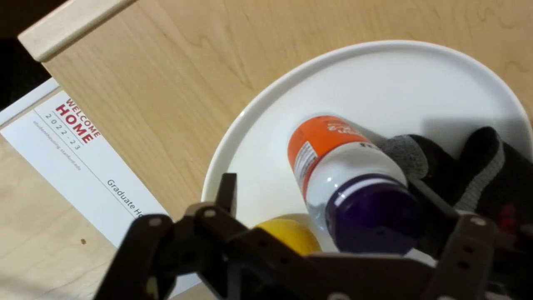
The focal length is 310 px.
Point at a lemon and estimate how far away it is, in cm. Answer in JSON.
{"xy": [287, 230], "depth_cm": 21.4}
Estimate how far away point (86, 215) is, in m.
0.278
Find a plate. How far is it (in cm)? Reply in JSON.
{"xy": [406, 86], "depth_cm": 21.7}
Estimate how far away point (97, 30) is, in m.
0.193
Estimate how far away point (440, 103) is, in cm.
22.3
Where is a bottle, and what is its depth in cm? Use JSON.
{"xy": [363, 206], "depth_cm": 13.2}
